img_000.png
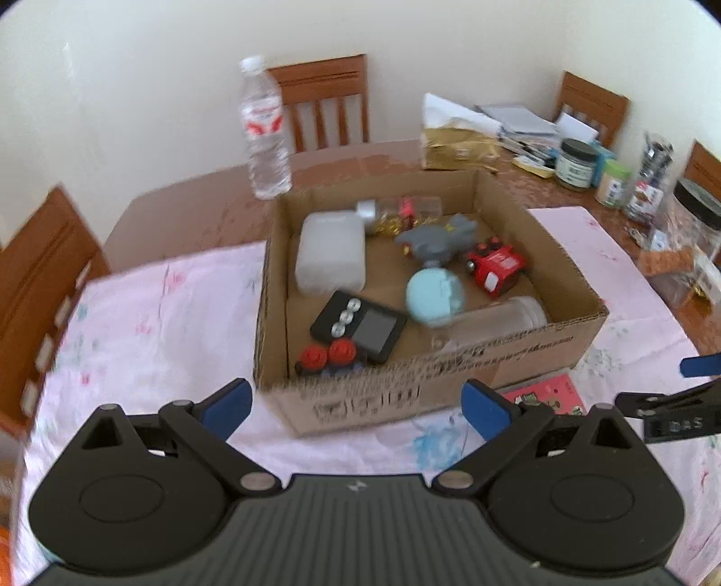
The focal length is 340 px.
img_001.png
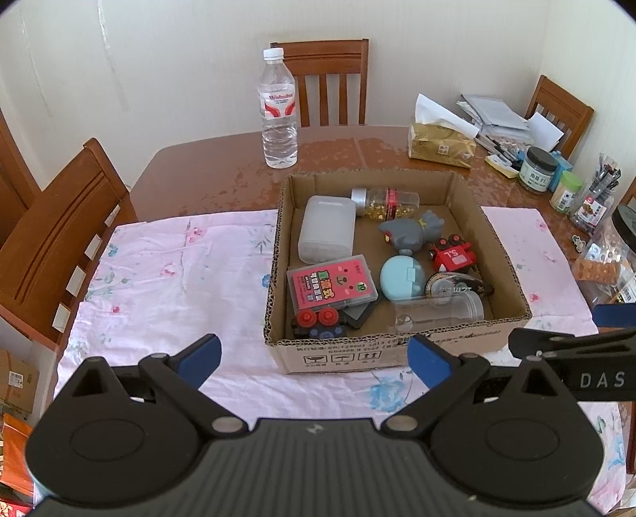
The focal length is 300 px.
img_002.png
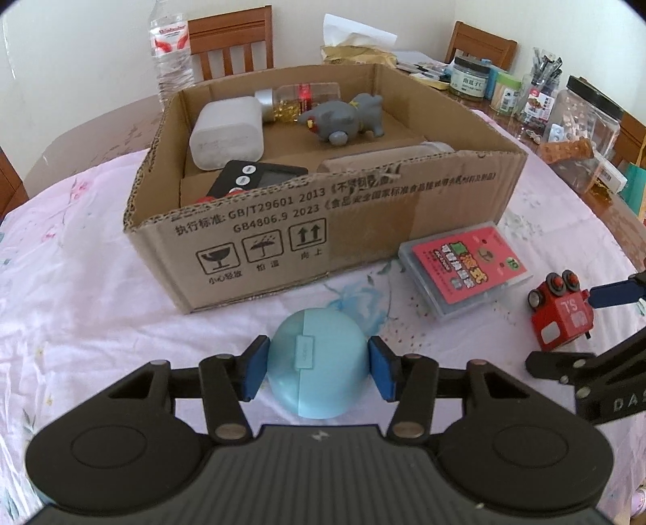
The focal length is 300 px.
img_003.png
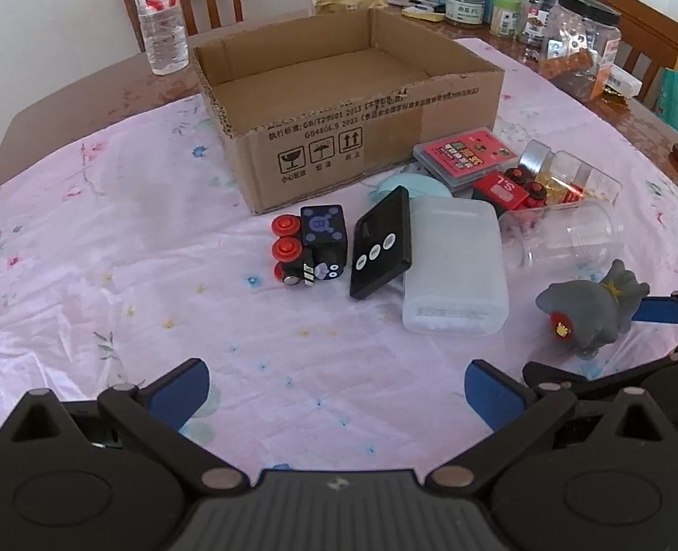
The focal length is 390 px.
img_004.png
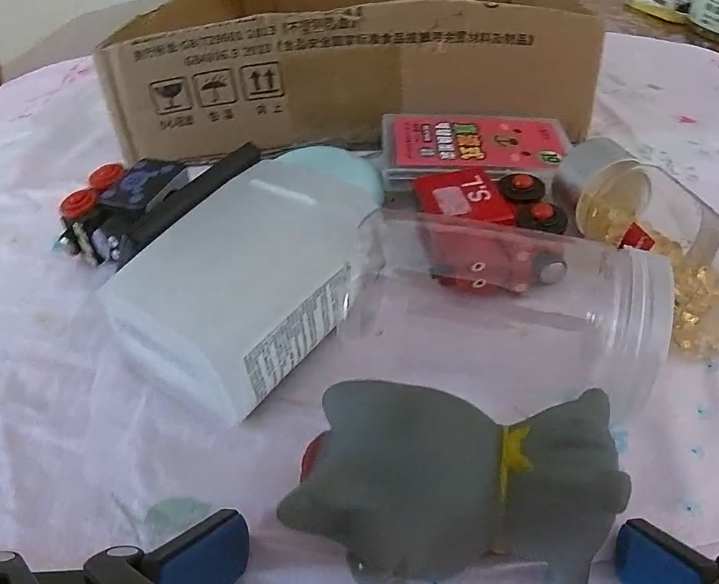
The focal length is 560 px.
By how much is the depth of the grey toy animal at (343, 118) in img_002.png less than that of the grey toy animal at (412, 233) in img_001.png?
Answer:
91 millimetres.
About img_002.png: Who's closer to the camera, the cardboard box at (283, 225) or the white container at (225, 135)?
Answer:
The cardboard box.
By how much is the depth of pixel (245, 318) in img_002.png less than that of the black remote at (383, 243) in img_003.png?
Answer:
70 millimetres.
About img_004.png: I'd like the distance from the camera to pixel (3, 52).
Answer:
~1301 millimetres.
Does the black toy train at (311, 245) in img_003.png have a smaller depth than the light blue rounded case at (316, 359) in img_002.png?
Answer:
Nope.
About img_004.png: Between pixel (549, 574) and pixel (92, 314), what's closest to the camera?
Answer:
Pixel (549, 574).
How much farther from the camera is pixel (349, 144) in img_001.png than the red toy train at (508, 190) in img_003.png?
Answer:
297 millimetres.
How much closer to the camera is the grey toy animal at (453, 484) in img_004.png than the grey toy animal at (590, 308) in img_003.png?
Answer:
85 millimetres.
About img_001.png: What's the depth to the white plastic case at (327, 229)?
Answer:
~334 millimetres.
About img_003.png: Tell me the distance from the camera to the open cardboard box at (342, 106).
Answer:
~257 millimetres.
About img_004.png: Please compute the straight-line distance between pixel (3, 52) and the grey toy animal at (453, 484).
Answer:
~1766 millimetres.
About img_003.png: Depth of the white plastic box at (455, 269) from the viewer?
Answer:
~223 millimetres.
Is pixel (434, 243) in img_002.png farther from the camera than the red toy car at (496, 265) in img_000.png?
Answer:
Nope.
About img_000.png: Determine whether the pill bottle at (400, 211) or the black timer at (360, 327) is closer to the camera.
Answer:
The black timer.
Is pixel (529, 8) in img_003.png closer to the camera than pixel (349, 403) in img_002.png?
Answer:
Nope.
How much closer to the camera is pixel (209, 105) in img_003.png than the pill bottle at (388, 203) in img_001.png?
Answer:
71 millimetres.
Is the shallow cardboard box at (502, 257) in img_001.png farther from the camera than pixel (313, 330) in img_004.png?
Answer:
Yep.
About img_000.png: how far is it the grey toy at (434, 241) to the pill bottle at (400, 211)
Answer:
~65 millimetres.
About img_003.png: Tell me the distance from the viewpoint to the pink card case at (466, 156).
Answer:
~306 millimetres.
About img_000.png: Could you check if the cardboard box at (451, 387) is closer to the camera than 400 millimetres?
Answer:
Yep.
